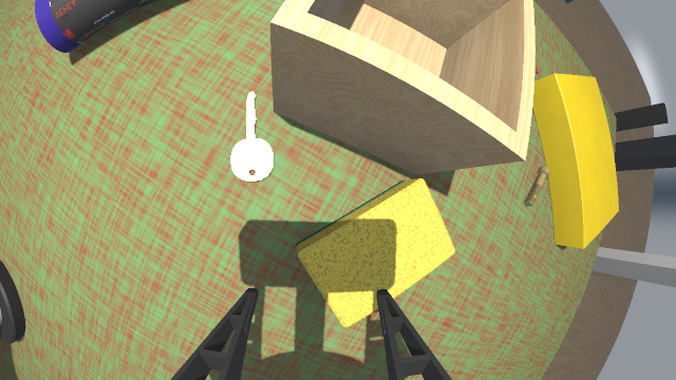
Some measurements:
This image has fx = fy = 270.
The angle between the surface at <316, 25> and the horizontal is 0°.
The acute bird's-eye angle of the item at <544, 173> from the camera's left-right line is 46°.
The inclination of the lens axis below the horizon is 78°.
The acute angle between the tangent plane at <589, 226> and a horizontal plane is 0°.
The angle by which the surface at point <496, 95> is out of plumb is 0°.
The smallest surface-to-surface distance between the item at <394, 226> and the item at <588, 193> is 6.3 in.
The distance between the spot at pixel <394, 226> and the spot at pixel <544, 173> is 7.1 in.
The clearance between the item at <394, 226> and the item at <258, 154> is 1.8 in.
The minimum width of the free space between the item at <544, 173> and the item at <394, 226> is 4.2 in.
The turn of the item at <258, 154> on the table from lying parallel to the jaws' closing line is 87°.
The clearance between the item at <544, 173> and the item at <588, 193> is 0.3 in.
